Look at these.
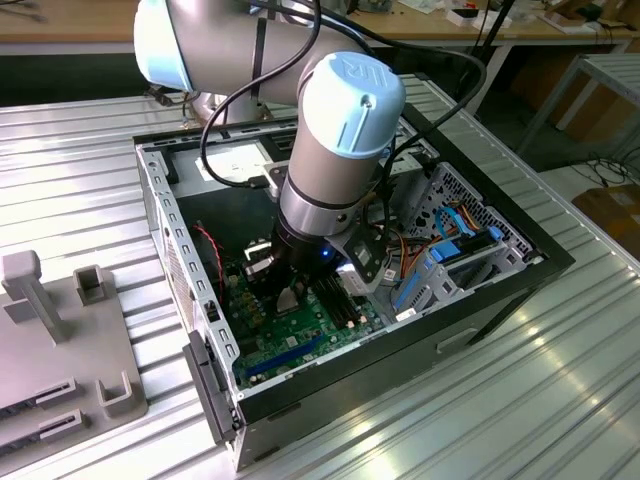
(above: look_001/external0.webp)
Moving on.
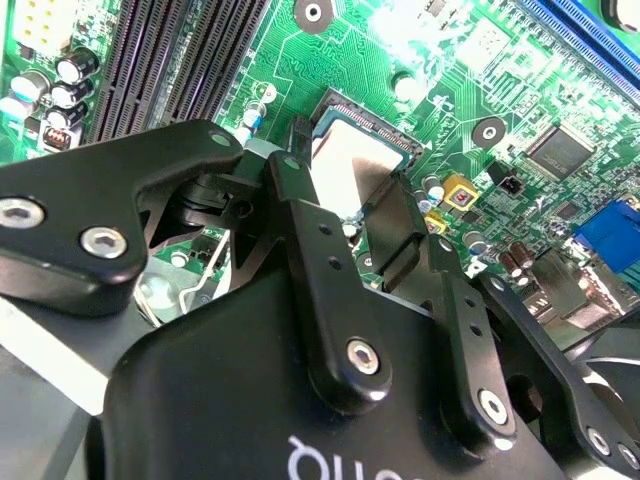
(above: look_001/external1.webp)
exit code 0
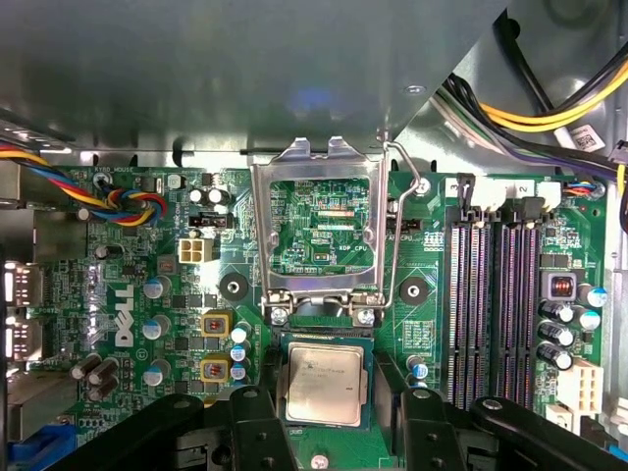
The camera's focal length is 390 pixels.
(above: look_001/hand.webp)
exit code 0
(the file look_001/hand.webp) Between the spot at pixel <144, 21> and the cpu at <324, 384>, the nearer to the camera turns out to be the spot at pixel <144, 21>.
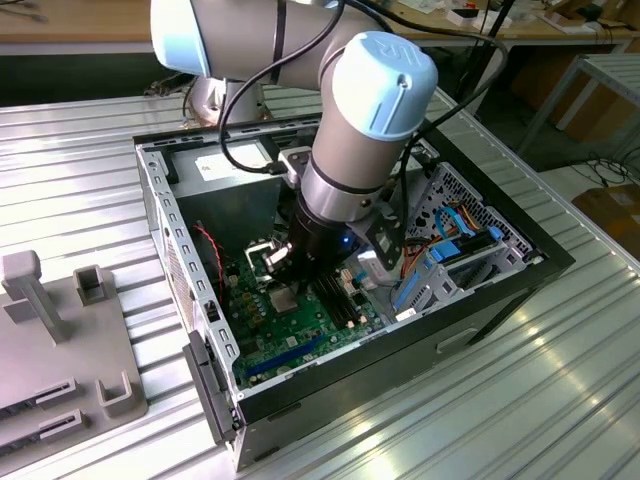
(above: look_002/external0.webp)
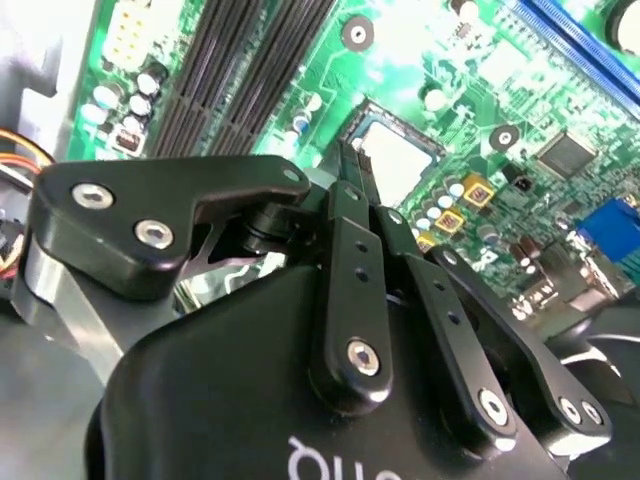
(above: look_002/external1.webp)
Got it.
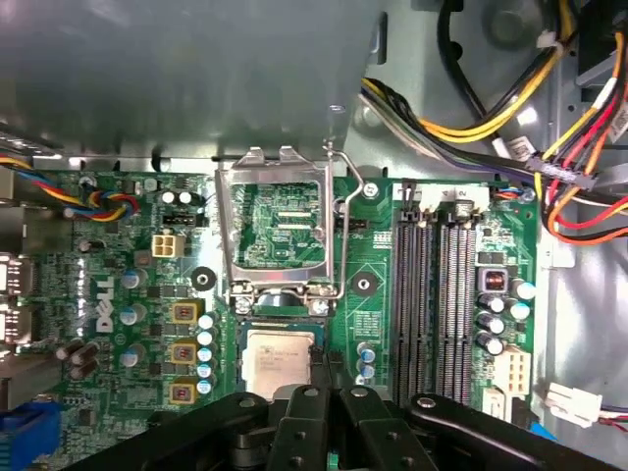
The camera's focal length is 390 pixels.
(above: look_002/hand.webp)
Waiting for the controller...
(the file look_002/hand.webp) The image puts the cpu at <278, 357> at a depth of 0.175 meters.
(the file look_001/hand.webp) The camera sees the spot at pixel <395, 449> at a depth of 0.113 meters.
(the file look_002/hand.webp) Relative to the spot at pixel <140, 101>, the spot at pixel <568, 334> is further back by 0.080 meters.
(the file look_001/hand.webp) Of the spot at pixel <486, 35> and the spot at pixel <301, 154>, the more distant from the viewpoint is the spot at pixel <486, 35>.
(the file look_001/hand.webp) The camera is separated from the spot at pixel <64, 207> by 0.158 meters.
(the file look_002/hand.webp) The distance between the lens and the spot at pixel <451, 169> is 0.191 meters.
